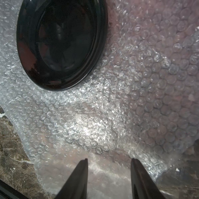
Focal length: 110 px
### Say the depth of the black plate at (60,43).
Around 0.164 metres.

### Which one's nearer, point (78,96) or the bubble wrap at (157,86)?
The bubble wrap at (157,86).

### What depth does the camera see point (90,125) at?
Around 0.161 metres.

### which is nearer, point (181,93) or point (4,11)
Point (181,93).

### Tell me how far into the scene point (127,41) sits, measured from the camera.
Around 0.136 metres.

